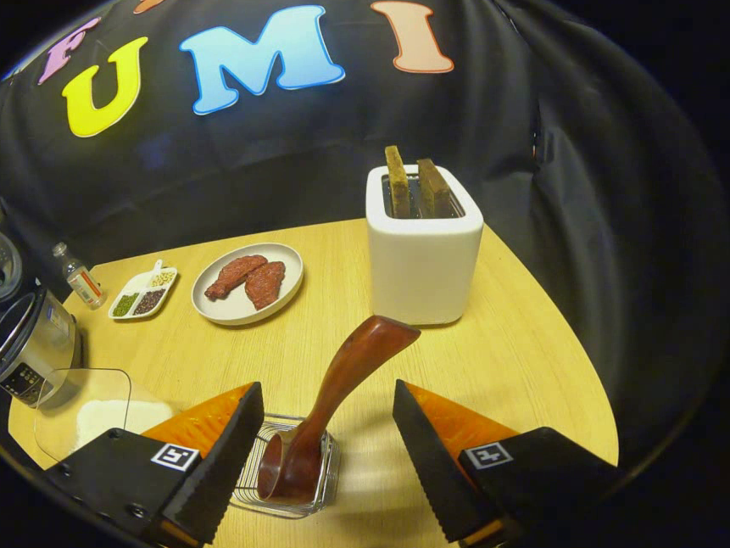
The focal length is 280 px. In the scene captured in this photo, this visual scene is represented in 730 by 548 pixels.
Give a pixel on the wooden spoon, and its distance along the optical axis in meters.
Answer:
(327, 409), 0.132 meters

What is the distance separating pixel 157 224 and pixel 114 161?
25.3 centimetres

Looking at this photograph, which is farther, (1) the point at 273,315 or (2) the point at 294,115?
(2) the point at 294,115

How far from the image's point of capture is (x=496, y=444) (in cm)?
6.9

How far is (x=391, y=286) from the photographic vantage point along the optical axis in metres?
0.293

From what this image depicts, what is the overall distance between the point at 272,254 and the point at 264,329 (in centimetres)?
18.3

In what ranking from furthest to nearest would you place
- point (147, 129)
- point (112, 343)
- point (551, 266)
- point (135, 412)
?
point (551, 266) > point (147, 129) > point (112, 343) > point (135, 412)

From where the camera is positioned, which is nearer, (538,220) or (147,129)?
(147,129)

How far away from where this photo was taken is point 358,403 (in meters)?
0.256

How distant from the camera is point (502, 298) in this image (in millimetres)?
355

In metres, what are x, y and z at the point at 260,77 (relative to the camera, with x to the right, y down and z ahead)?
(-0.206, -0.493, 0.412)

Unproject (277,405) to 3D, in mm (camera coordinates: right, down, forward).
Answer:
(-91, 165, 256)

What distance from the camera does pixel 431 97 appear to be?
517 millimetres

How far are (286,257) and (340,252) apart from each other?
9.7 cm

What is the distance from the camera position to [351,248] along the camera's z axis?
0.497 m

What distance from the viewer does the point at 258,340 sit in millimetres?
336

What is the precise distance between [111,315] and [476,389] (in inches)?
25.63

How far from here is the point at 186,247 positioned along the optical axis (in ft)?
1.919
